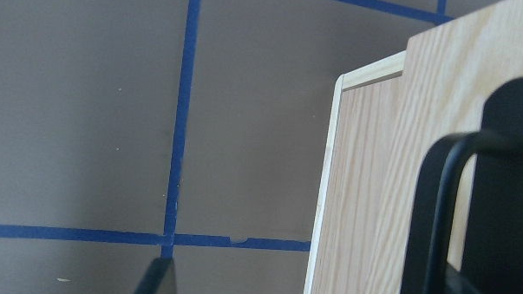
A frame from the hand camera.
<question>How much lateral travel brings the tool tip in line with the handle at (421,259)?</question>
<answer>right: 3.9 cm</answer>
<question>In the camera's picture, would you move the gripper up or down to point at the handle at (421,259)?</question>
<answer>up</answer>
